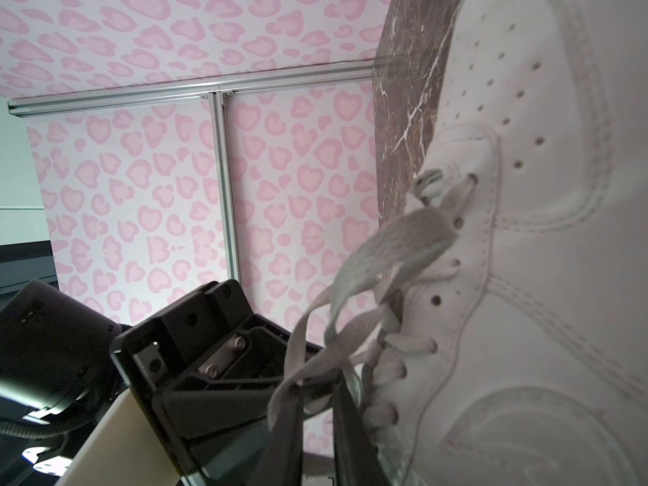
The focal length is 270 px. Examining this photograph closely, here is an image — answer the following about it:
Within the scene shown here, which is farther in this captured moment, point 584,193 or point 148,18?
point 148,18

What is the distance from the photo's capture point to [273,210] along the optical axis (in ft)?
2.428

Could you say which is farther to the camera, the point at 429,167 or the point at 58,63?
the point at 58,63

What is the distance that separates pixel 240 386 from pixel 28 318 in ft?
0.436

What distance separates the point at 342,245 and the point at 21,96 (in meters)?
0.939

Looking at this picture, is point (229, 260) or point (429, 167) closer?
point (429, 167)

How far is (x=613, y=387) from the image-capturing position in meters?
0.062

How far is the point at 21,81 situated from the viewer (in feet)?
2.113

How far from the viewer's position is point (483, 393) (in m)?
0.076

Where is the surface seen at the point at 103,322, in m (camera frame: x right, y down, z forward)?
(-0.149, 0.050, 0.179)

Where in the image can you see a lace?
[392, 240]

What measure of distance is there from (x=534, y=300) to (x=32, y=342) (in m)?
0.233

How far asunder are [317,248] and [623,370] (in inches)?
27.27

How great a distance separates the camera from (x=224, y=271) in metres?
0.762

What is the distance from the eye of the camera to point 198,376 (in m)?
0.127

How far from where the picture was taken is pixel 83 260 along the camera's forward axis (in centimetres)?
77.9

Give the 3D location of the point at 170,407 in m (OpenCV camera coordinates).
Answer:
(-0.067, 0.067, 0.117)

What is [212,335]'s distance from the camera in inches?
6.33
